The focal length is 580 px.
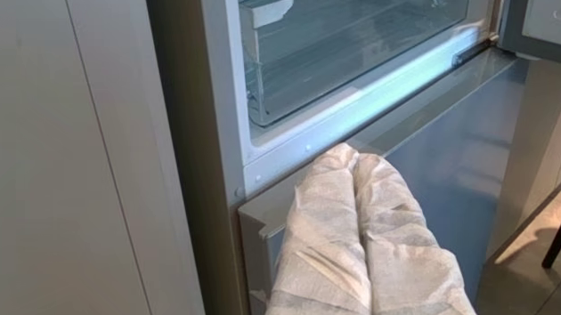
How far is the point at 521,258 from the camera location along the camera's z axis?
5.432ft

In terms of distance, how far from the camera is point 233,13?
53.9 centimetres

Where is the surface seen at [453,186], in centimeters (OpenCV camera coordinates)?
(27.3, 4.6, 91.2)

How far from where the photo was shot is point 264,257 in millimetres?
607

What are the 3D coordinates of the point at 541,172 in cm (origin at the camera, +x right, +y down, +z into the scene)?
(71.3, 4.0, 157.1)

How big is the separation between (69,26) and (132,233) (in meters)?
0.210

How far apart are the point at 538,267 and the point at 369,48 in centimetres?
115.9

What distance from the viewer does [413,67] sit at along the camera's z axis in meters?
0.825

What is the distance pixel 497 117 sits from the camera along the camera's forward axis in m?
0.943

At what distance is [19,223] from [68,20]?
166 mm

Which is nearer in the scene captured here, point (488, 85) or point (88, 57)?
point (88, 57)

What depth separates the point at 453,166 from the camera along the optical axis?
884mm

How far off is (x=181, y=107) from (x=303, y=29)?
0.166 m

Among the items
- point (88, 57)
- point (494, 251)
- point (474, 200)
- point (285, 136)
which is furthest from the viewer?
point (494, 251)

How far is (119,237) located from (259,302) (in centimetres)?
18.7

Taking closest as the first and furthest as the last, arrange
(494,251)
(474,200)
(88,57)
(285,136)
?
(88,57) < (285,136) < (474,200) < (494,251)

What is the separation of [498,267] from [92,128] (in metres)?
1.420

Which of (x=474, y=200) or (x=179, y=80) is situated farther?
(x=474, y=200)

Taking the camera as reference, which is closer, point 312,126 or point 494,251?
point 312,126

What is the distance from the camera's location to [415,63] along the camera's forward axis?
0.825 meters

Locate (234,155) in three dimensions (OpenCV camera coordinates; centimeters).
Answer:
(-4.6, -0.2, 60.3)

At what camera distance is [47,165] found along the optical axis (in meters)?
0.473

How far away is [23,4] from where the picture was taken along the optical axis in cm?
41.6
